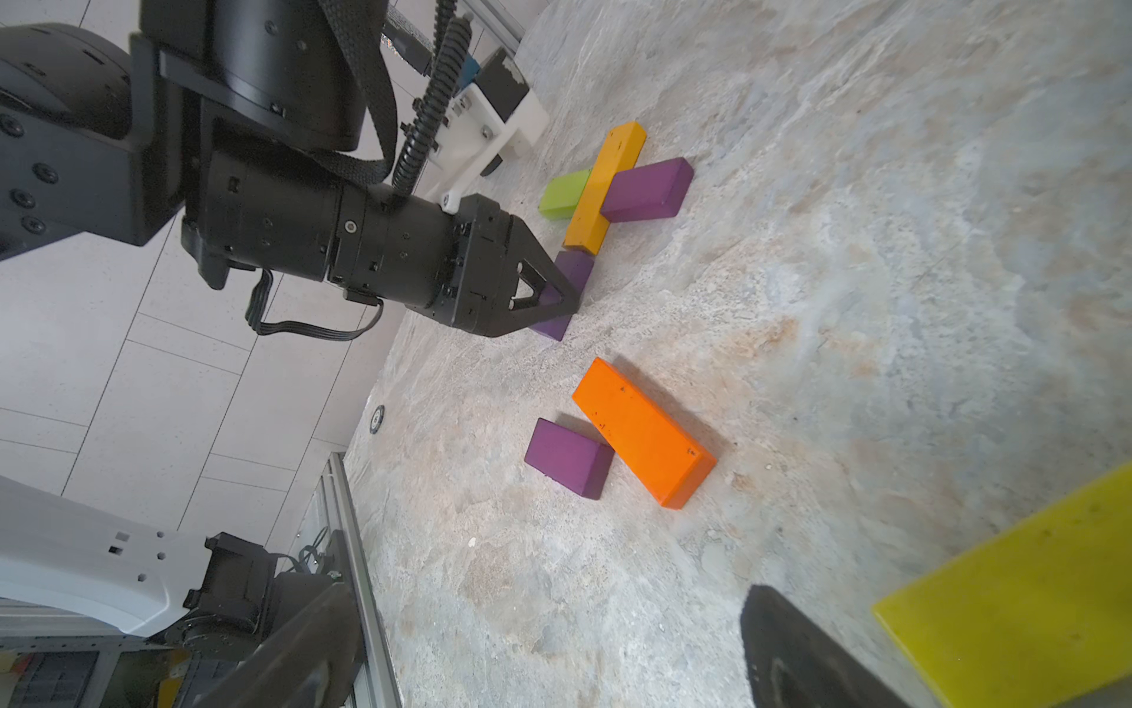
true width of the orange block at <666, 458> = 3 centimeters
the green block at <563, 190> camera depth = 34 centimeters
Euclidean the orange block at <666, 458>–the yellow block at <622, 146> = 22 centimeters
